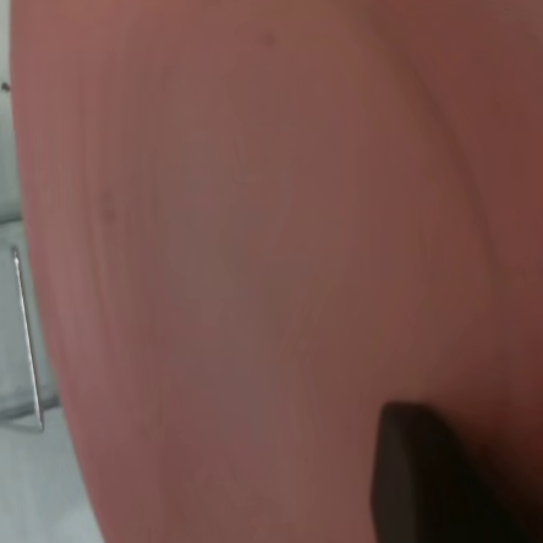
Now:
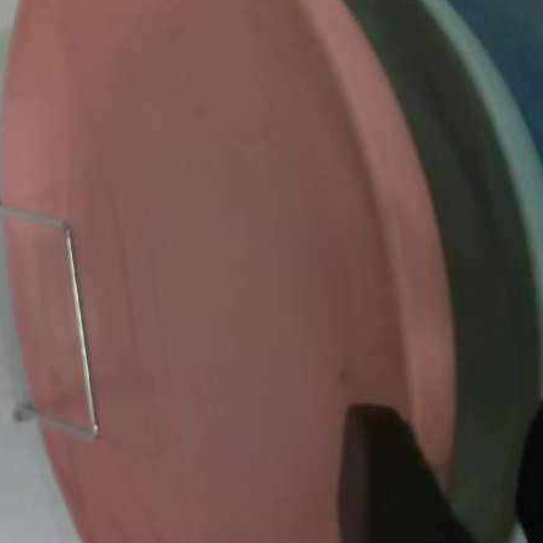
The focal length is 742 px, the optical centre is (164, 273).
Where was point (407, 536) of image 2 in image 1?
on the gripper
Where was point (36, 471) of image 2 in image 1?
out of view
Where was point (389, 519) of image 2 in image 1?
on the gripper
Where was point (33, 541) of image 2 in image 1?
out of view
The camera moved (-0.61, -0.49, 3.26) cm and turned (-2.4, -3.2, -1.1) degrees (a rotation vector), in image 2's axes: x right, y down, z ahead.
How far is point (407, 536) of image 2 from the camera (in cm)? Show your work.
Match in image 1: it moves with the camera, so can't triangulate
Depth ≈ 8.7 cm
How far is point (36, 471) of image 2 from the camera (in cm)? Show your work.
Match in image 1: out of view, so can't triangulate
Depth ≈ 29.8 cm
